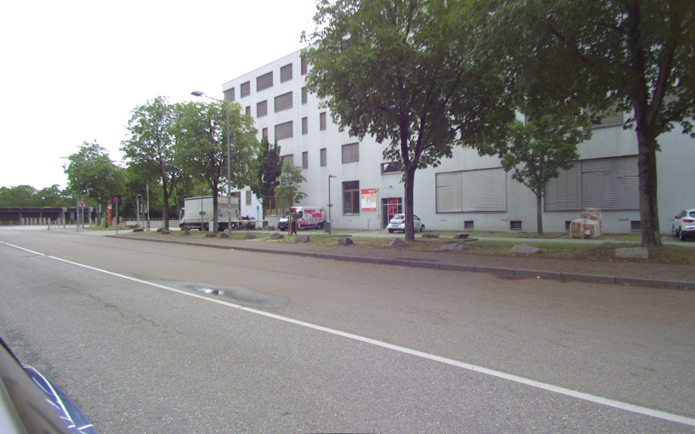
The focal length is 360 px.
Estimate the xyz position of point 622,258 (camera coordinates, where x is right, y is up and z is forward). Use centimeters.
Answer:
(750, -111, 964)

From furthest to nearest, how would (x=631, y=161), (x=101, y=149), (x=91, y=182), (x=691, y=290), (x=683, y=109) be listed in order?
(x=101, y=149) > (x=91, y=182) > (x=631, y=161) > (x=683, y=109) > (x=691, y=290)

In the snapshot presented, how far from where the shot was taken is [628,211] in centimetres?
2292

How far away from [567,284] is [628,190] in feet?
68.3

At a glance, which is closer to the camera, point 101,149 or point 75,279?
point 75,279

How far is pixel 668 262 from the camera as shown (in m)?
8.87

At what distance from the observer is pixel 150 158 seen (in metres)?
32.5

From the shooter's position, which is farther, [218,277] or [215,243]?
[215,243]

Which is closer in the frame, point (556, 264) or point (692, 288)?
point (692, 288)

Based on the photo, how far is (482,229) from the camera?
94.7ft

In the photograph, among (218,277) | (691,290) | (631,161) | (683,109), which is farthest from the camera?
(631,161)

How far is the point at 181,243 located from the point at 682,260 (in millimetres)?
21125

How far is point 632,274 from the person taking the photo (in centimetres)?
761

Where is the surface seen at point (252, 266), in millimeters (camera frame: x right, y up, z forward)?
(-2864, -1559, 11529)

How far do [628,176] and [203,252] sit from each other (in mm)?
25789

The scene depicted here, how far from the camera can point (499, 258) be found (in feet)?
35.7

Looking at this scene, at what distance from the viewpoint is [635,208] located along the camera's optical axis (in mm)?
22838

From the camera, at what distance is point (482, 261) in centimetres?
1042

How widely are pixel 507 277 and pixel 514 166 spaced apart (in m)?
17.5

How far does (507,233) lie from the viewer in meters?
26.6

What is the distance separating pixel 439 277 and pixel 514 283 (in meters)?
1.62

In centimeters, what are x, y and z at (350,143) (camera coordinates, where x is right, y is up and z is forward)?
(92, 732, 3742)

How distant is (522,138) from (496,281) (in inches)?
734
